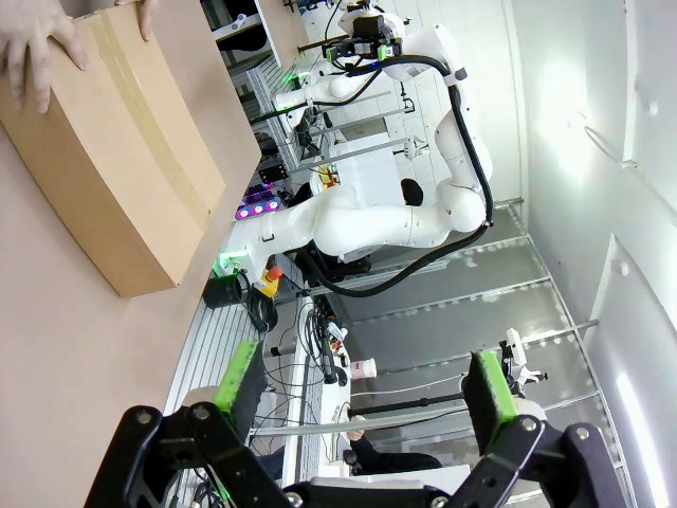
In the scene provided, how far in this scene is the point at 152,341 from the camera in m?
0.533

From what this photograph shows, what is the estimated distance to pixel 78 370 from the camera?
373 millimetres

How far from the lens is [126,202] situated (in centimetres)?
39.7

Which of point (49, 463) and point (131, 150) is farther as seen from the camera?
point (131, 150)

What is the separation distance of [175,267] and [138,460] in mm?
446

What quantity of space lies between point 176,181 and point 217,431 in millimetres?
509

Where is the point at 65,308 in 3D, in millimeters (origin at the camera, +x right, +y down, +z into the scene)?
(-347, 43, 382)

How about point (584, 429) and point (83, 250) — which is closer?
point (584, 429)

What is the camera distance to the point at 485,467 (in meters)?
0.076

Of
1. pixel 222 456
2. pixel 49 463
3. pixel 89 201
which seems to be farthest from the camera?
pixel 89 201

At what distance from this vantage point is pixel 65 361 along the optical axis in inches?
14.02

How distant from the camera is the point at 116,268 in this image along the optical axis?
0.453 m

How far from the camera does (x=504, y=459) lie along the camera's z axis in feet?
0.253

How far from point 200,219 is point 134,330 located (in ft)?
0.655

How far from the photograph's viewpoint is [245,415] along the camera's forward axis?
4.49 inches

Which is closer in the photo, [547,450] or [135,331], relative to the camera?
[547,450]

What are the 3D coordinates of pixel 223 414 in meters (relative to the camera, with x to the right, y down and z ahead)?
(-0.035, 0.040, 0.099)

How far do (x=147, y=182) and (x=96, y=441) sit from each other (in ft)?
1.095

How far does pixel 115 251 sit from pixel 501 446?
49.1 centimetres

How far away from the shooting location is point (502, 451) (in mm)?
80

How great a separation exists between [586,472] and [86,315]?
0.523m

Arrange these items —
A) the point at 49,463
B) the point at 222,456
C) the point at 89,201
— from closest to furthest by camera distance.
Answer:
the point at 222,456
the point at 49,463
the point at 89,201

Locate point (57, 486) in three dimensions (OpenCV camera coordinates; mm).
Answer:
(-305, 225, 273)
